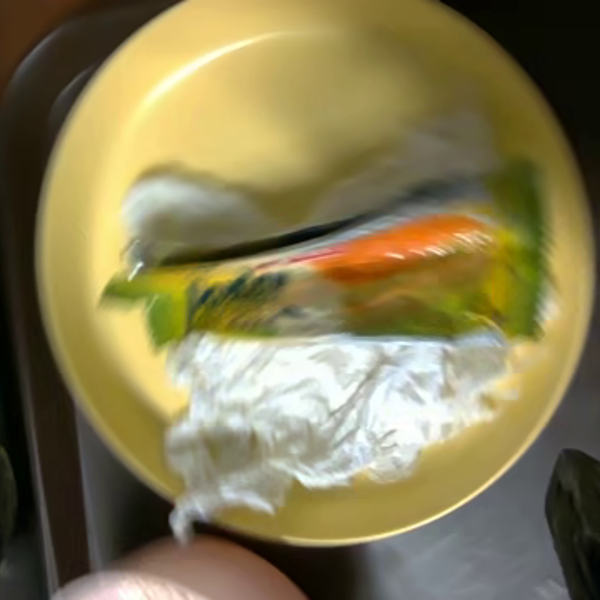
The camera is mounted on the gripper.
For the fingers to point straight at the yellow plate located at [257, 90], how much horizontal and vertical travel is needed? Answer in m. Answer in JSON. Count right and down as positive. Answer: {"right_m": -0.006, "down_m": -0.059}
What is the remaining forward travel for the fingers to reach the yellow plate located at [257, 90]? Answer in m. Answer in JSON. Answer: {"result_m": 0.129}
